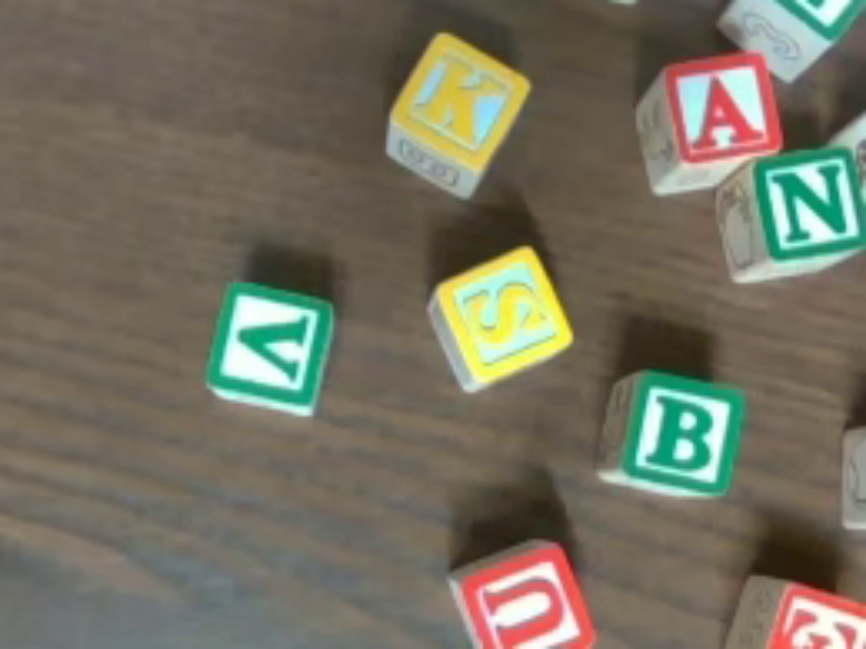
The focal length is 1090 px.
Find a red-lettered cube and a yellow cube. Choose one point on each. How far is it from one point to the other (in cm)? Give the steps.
Red-lettered cube: pixel (521, 600), depth ≈ 29.4 cm
Yellow cube: pixel (497, 321), depth ≈ 29.8 cm
Gap across the image ≈ 7.7 cm
Depth gap = 29.8 - 29.4 = 0.4 cm
Straight-line distance = √(gap across the image² + depth gap²) = √(7.7² + 0.4²) = 7.7 cm
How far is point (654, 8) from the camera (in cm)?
33.2
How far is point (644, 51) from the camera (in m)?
0.331
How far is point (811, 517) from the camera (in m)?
0.326
